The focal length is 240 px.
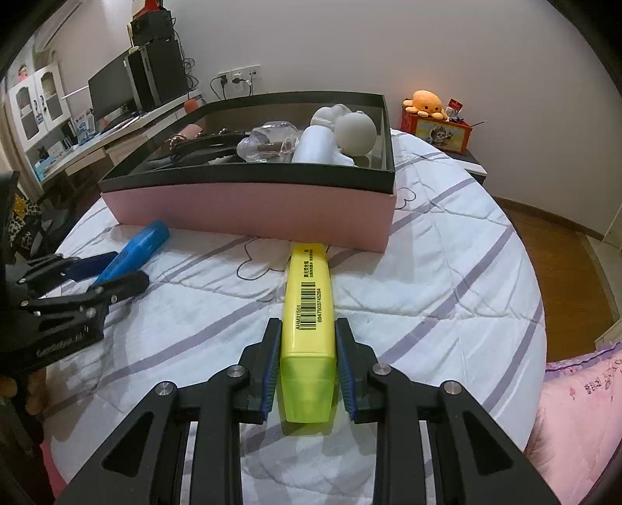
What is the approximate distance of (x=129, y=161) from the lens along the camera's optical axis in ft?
0.655

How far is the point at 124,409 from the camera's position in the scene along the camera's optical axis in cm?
8.9

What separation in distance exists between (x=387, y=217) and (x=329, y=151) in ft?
0.194

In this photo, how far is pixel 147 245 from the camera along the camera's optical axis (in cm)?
16.0

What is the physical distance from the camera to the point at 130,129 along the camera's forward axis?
67.1 centimetres

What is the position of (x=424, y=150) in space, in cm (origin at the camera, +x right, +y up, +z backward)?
(14.5, 14.2, -24.3)

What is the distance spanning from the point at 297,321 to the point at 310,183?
73mm

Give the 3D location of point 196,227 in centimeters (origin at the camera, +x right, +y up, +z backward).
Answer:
(-8.8, 3.1, -17.7)

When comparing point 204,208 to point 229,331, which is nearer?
point 229,331

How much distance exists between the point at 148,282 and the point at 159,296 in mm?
19

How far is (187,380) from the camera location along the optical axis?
104 mm

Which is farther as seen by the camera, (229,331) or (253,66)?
(253,66)

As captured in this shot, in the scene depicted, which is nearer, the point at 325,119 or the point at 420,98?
the point at 325,119

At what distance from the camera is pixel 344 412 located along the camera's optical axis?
0.091 meters

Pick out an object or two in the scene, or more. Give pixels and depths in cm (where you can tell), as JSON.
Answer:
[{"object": "pink pillow", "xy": [575, 407]}, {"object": "blue highlighter", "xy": [136, 253], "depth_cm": 15.5}, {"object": "yellow highlighter", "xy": [308, 306], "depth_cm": 11.3}, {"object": "glass bottle", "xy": [271, 143]}, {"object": "orange plush", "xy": [425, 103], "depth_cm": 76.7}, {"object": "monitor", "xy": [113, 93]}]

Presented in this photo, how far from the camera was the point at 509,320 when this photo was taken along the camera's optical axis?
0.347 ft

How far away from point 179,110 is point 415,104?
3.671 feet

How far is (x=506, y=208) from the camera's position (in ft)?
3.978
